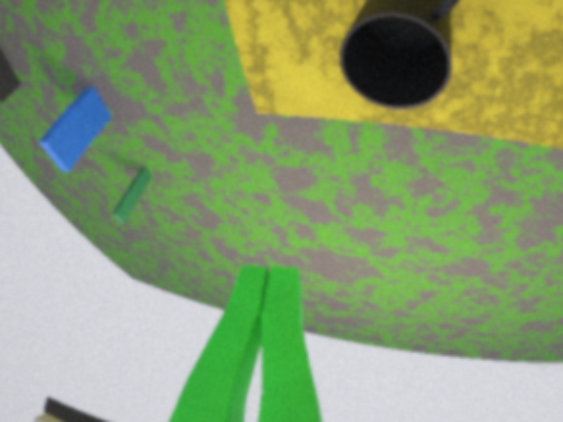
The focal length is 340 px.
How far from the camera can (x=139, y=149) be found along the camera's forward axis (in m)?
2.042

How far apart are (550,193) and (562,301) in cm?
137.8

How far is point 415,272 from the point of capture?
2142mm

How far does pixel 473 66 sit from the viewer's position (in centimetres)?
30.7

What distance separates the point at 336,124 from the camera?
1.335 metres

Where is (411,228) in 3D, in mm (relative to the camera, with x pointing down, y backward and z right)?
(97, -1741, 691)

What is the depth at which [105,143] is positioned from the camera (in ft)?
7.067

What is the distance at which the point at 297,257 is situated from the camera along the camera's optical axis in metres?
2.508

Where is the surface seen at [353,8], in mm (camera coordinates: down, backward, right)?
(-212, -311, 66)

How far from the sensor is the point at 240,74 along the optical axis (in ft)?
4.247

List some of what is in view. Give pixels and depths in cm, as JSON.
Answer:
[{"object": "mug", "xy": [402, 45], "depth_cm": 32.1}]

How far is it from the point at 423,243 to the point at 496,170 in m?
0.724

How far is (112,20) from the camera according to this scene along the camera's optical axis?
1.261 metres
